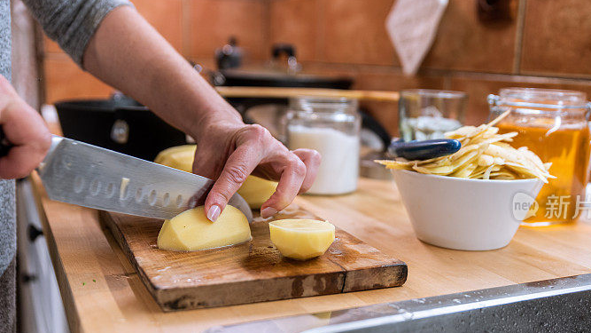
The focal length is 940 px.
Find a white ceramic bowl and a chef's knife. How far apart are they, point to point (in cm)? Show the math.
White ceramic bowl: at (464, 209), depth ~ 87.8 cm
Chef's knife: at (122, 181), depth ~ 80.8 cm
Offset in the image plane ~ 30.3 cm
Depth offset = 87.8 - 80.8 = 7.0 cm
Total distance = sqrt(offset in the image plane**2 + depth offset**2) = sqrt(30.3**2 + 7.0**2) = 31.1 cm
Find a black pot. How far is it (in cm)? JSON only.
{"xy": [118, 126], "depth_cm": 107.4}
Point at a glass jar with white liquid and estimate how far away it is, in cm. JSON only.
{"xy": [328, 139], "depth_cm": 111.6}
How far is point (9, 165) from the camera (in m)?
0.72
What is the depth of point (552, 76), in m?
1.15
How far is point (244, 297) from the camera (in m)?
0.76
